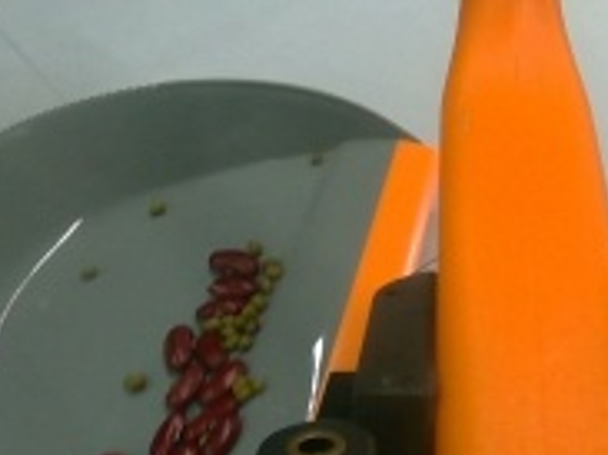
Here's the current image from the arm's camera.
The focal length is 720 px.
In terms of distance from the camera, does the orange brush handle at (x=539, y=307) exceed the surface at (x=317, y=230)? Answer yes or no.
No.
